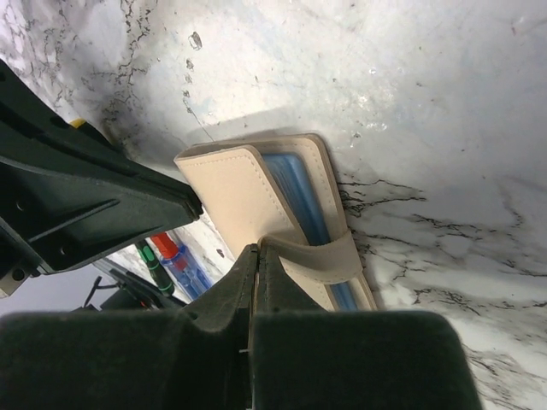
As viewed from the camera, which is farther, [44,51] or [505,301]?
[44,51]

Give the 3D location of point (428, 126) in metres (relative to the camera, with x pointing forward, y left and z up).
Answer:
(0.092, -0.042, 0.022)

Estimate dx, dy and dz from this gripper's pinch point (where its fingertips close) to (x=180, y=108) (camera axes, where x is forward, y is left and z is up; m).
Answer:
(0.013, 0.040, 0.068)

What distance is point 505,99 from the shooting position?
0.251 feet

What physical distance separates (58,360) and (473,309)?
13.5cm

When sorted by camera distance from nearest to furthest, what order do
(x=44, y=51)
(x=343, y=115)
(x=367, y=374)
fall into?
(x=367, y=374), (x=343, y=115), (x=44, y=51)

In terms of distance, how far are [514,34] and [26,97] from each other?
0.199 m

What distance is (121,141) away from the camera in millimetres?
234

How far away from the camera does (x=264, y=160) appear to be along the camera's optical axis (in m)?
0.136

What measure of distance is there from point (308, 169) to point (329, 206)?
1.7 cm

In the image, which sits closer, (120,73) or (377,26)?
(377,26)

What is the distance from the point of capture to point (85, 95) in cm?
22.3

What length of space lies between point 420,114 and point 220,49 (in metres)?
0.074

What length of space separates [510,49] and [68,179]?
170mm

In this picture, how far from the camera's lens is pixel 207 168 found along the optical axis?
151mm

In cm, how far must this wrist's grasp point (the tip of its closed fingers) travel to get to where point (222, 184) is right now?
3.5

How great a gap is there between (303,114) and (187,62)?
5.8 cm

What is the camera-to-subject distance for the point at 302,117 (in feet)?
0.388

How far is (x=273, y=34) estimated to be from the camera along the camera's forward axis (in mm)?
104

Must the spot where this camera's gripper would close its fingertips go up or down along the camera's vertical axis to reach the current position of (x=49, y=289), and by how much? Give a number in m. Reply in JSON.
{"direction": "down", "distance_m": 0.173}

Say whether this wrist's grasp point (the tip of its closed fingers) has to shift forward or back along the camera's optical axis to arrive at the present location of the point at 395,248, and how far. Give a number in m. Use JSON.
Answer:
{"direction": "back", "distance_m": 0.019}

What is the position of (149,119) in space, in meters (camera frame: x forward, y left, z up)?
(0.189, 0.072, 0.050)

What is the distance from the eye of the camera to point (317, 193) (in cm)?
13.1

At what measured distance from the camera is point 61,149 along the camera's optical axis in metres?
0.159

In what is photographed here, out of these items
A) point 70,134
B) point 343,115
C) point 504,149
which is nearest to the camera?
point 504,149

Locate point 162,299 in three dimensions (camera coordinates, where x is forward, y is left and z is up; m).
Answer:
(0.539, 0.183, -0.149)

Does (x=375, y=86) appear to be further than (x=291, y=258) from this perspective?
No
